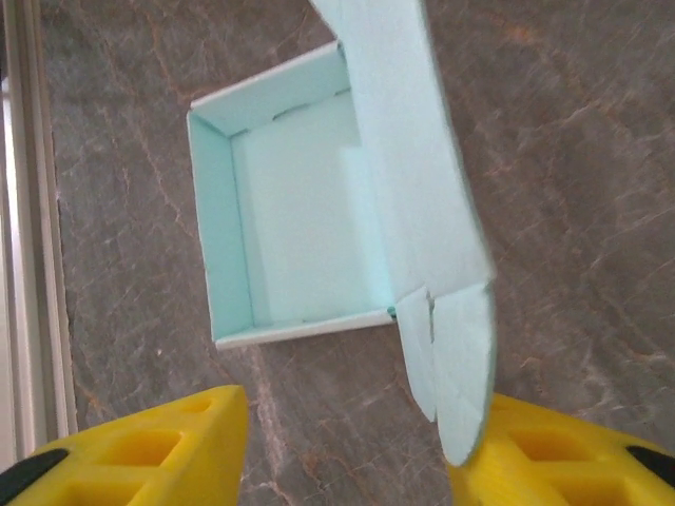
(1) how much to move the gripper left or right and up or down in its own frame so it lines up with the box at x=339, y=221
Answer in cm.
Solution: 0.2 cm to the left, 2.4 cm down
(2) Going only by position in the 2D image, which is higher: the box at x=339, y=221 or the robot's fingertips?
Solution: the box at x=339, y=221
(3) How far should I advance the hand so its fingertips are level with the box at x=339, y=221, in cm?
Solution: about 16.8 cm
